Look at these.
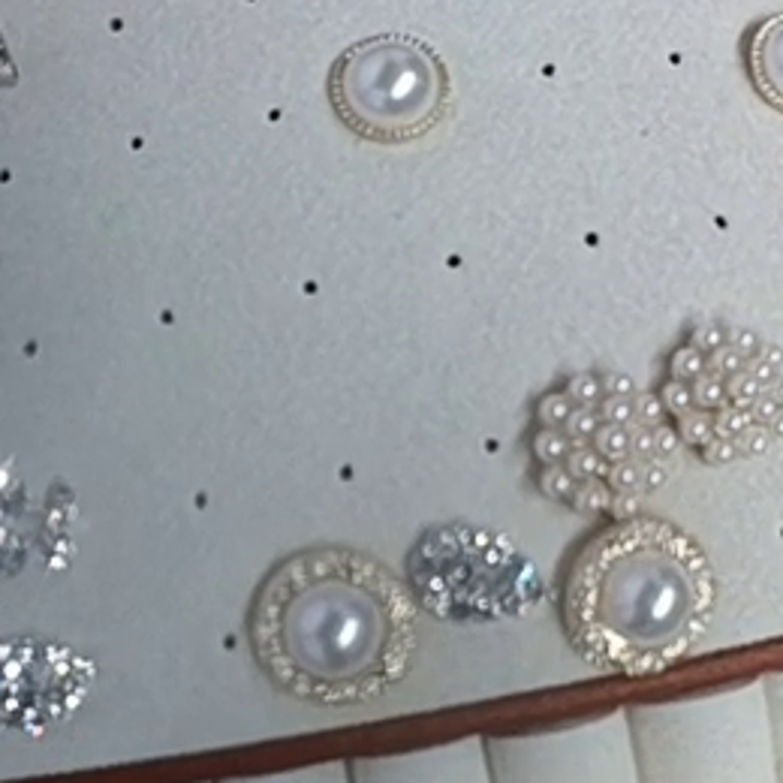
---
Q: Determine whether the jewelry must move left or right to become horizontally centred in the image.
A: left
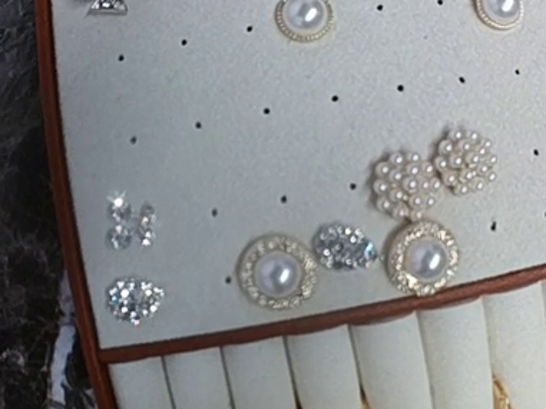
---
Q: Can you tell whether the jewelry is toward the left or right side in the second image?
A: right
